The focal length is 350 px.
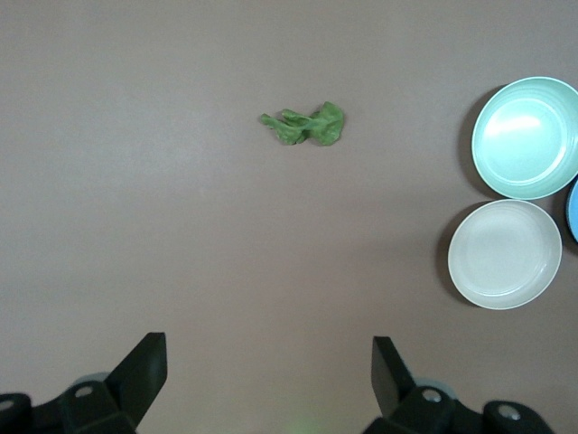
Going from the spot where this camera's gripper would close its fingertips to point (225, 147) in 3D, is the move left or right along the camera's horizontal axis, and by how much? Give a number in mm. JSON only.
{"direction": "left", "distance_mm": 103}

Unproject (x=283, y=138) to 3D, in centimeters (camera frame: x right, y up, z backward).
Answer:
(-1.4, 13.6, -58.3)

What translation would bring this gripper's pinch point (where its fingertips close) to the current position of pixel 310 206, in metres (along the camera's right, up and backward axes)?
(0.042, 0.087, -0.450)

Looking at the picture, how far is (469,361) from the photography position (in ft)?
2.169

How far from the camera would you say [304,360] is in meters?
0.660

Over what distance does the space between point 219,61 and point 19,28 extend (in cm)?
32.7

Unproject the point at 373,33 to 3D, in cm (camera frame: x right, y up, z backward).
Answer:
(13.3, 30.5, -56.8)

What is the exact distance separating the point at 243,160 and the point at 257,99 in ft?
0.339

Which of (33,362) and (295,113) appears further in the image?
(33,362)

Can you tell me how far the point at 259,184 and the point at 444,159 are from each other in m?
0.322

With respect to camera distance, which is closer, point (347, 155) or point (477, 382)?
point (347, 155)

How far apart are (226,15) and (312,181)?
30.2cm

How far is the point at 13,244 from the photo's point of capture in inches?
24.51

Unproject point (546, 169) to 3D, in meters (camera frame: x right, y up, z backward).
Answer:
(0.438, 0.088, -0.595)

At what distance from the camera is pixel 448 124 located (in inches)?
23.29

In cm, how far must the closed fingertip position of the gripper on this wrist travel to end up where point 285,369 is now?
54.4

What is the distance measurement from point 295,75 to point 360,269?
0.354m

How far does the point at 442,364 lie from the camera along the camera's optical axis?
0.662 metres

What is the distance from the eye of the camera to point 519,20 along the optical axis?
1.855 ft

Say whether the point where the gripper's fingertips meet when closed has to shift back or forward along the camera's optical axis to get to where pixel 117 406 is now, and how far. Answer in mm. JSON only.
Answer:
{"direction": "back", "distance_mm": 54}

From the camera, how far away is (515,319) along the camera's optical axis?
64.8 centimetres

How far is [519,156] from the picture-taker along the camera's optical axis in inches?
23.33

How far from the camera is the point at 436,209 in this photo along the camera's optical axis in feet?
2.018

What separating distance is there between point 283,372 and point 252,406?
0.093 metres

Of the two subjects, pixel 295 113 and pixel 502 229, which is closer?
pixel 295 113
